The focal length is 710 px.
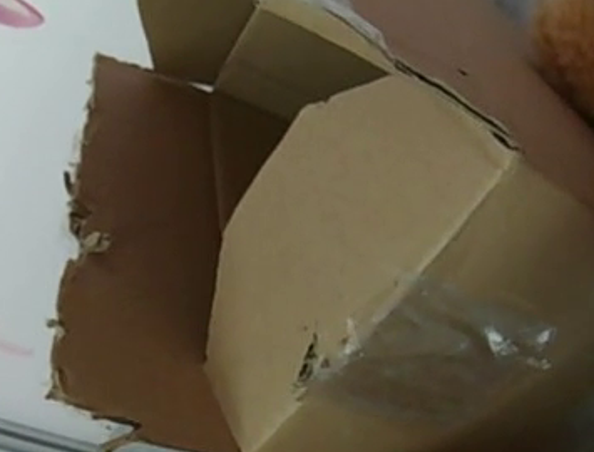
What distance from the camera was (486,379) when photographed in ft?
0.68

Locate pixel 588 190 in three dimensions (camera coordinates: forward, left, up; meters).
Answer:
(0.176, -0.078, 0.011)

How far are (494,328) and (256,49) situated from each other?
23.4cm

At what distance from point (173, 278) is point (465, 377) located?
0.373 ft

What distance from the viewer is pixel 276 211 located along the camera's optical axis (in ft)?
0.71

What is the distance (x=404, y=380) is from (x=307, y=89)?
0.767 feet

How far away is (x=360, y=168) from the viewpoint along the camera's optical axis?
0.633 ft

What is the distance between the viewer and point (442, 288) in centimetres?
17.9

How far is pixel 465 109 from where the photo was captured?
0.505ft

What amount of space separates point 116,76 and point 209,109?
2.15 inches

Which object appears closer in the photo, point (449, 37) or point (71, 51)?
point (449, 37)

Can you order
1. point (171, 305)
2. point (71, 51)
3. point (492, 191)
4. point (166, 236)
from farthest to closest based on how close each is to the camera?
point (71, 51) → point (166, 236) → point (171, 305) → point (492, 191)

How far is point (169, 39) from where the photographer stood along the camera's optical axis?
352 mm

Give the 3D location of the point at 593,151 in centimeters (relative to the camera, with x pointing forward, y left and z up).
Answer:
(21.3, -9.7, 2.6)

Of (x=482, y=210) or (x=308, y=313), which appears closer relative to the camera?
(x=482, y=210)

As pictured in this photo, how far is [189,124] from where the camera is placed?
350 millimetres

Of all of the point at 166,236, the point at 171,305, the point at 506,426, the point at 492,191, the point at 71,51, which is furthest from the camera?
the point at 71,51

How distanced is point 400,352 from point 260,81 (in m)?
0.23

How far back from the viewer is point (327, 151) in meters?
0.20

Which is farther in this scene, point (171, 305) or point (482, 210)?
point (171, 305)

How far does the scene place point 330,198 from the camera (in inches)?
7.87

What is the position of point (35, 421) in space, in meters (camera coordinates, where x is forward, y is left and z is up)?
(0.842, 0.333, -0.248)

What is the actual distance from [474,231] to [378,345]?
0.04m
